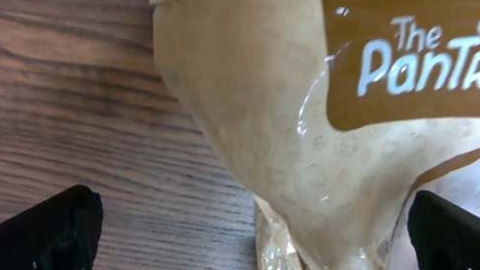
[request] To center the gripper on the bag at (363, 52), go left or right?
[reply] Easy: right.
